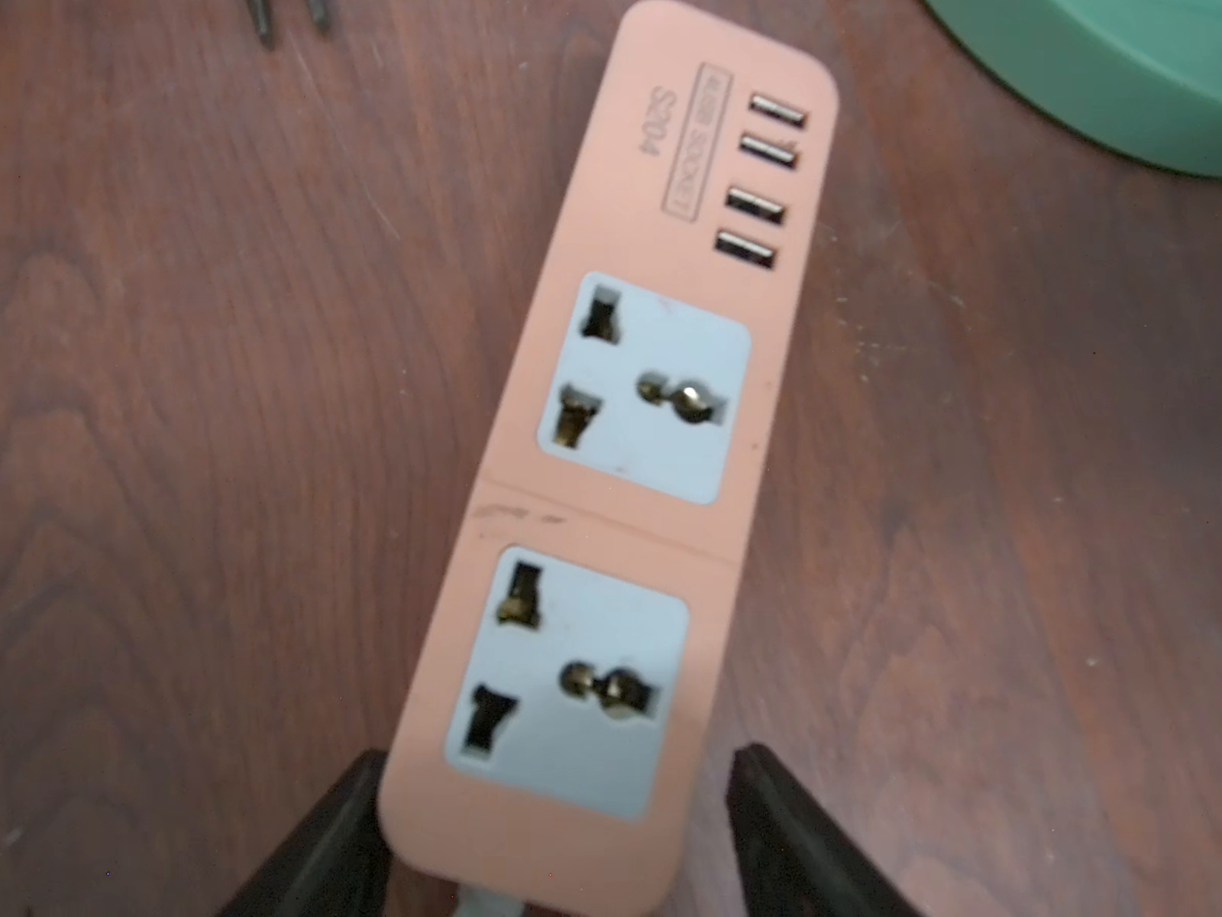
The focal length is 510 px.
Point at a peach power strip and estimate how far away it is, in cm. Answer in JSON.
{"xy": [546, 750], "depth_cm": 7.4}
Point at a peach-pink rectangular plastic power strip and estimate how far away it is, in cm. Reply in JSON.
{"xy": [704, 150], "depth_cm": 9.8}
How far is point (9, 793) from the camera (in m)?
0.09
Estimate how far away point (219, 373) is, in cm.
11.0
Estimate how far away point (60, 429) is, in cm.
10.4
